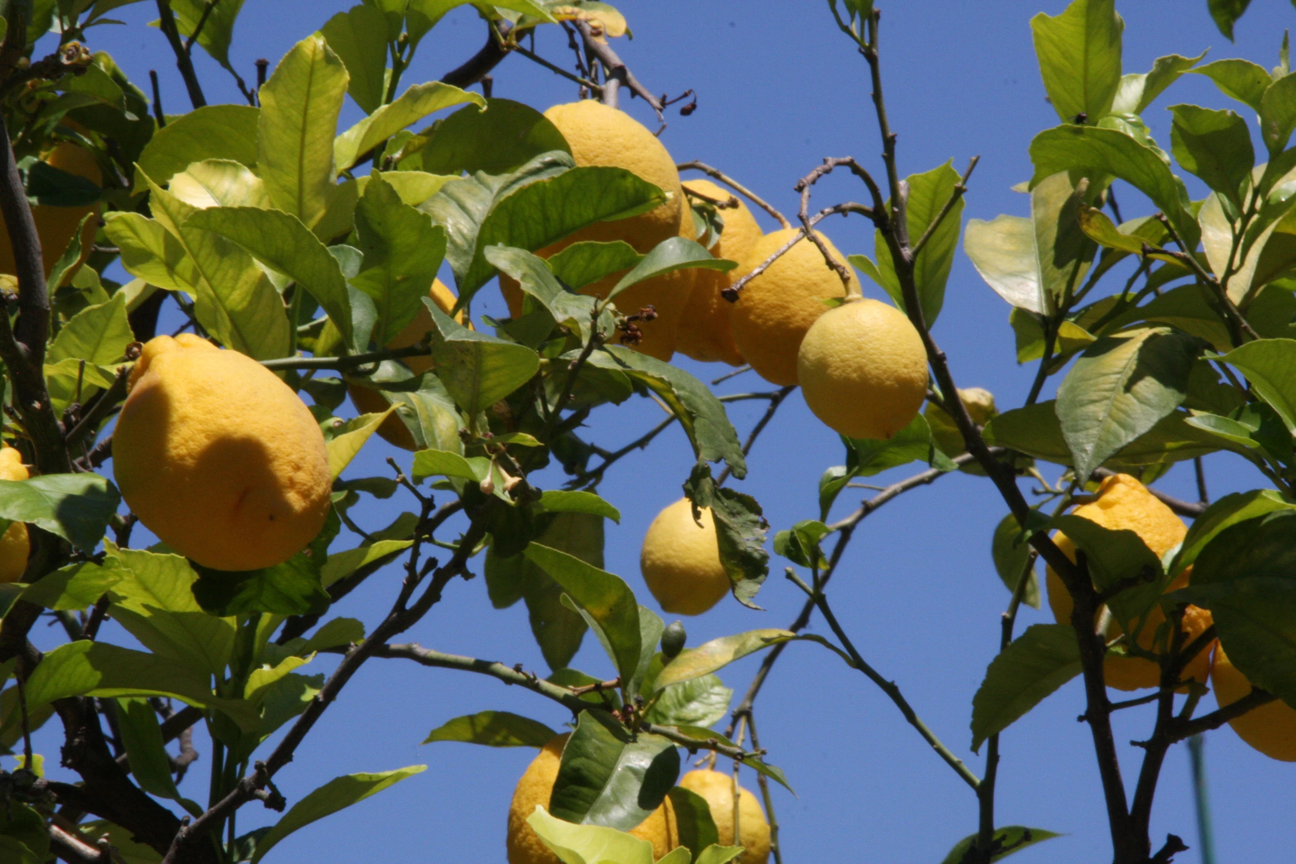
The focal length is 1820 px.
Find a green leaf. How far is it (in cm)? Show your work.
Location: (124, 679)
Opposite edges: (39, 666), (254, 713)
Span in pixels = √((254 - 39)² + (713 - 666)²) = 220 px
Physical span ≈ 8.2 cm
Distance = focal length × physical span / span in pixels = 1820 × 8.2 / 220 = 67.8 cm
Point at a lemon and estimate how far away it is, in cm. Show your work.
Location: (639, 232)
Opposite edges: (600, 102), (660, 359)
Span in pixels = √((660 - 600)² + (359 - 102)²) = 264 px
Physical span ≈ 11.2 cm
Distance = focal length × physical span / span in pixels = 1820 × 11.2 / 264 = 77.2 cm
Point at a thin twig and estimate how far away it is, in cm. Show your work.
Location: (735, 188)
Opposite edges: (682, 162), (791, 223)
Span in pixels = √((791 - 682)² + (223 - 162)²) = 125 px
Physical span ≈ 5.9 cm
Distance = focal length × physical span / span in pixels = 1820 × 5.9 / 125 = 85.9 cm
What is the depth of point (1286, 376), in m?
0.686
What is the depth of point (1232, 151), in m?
0.734
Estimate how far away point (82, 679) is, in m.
0.678
